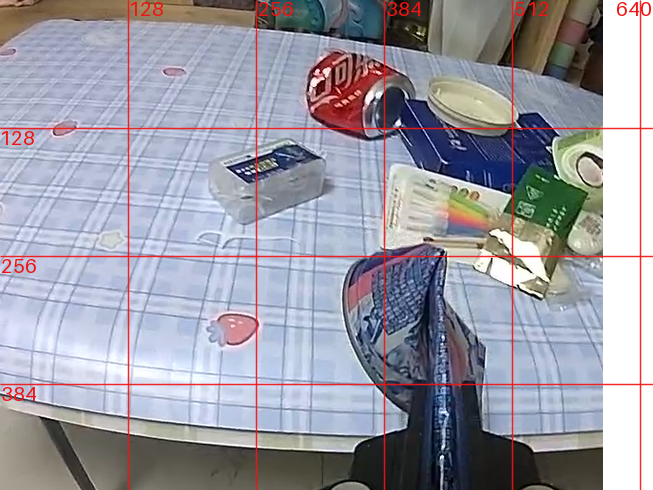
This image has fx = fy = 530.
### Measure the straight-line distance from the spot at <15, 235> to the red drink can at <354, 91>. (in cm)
33 centimetres.

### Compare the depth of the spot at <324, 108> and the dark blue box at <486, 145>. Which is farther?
The spot at <324, 108>.

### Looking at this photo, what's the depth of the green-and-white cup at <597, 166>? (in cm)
38 centimetres.

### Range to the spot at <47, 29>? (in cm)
67 centimetres.

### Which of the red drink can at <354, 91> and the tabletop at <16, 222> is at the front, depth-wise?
The tabletop.

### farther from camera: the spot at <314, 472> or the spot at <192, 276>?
The spot at <314, 472>.

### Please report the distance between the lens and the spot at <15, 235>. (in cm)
35 centimetres.

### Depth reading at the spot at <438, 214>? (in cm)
37 centimetres.

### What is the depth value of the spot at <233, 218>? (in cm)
38 centimetres.

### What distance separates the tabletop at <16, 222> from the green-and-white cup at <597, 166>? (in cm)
47 centimetres.

